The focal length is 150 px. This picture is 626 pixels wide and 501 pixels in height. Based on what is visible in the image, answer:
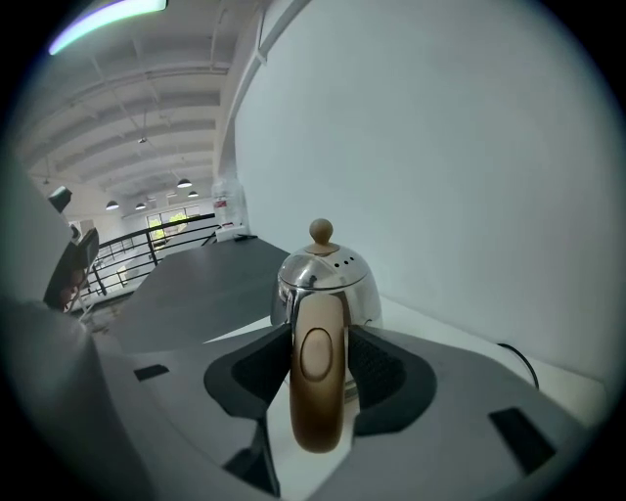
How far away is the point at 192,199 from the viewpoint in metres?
4.396

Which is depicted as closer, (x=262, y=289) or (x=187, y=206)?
(x=262, y=289)

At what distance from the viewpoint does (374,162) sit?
0.293m

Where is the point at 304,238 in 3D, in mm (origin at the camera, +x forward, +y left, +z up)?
(600, 34, 55)

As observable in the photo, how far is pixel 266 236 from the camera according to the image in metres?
0.999

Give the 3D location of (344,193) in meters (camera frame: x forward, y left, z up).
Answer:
(0.385, -0.088, 0.161)

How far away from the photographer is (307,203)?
0.530 m

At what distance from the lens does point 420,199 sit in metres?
0.238

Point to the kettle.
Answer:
[328, 279]

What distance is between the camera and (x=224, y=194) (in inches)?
46.89

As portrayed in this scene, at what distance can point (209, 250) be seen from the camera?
37.15 inches

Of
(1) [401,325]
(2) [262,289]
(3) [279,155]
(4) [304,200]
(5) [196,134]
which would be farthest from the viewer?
(5) [196,134]

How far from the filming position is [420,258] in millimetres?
263

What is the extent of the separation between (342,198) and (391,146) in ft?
0.599

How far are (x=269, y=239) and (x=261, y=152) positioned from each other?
56.8 centimetres

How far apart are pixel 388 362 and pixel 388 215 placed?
1.001ft

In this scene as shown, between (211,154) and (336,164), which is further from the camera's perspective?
(211,154)

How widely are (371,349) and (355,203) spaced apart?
35.3 cm

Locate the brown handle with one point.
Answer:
(318, 402)
